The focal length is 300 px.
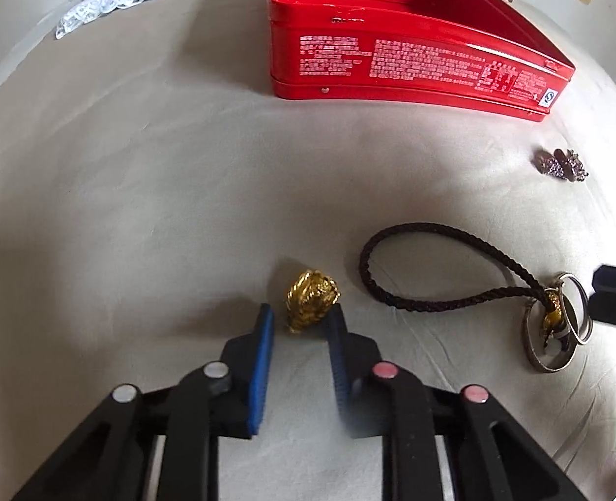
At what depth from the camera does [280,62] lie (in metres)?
0.155

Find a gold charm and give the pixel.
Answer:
[557, 320]

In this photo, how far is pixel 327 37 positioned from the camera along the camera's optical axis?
5.42 inches

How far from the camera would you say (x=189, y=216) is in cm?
14.1

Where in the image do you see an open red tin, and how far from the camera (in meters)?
[397, 32], 0.134 meters

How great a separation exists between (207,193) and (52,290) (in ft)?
0.344

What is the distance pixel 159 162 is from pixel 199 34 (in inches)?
6.58

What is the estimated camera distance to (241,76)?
0.616ft

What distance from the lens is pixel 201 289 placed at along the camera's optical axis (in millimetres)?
127

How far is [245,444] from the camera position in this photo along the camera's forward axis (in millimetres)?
102

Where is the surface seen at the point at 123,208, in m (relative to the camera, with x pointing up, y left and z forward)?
(0.022, 0.100, 0.141)

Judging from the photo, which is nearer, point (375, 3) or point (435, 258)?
point (435, 258)

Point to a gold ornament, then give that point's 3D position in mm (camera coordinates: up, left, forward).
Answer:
(313,299), at (-20, -2, 122)

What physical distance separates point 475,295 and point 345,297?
6.4 cm

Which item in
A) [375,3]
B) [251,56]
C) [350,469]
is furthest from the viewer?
[375,3]

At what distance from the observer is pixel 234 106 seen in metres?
0.174

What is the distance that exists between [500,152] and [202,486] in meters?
0.231

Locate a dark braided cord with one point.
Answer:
(426, 263)

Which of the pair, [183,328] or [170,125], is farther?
[170,125]

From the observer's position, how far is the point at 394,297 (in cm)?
12.7

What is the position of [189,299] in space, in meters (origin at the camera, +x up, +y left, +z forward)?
(-0.022, 0.052, 0.125)
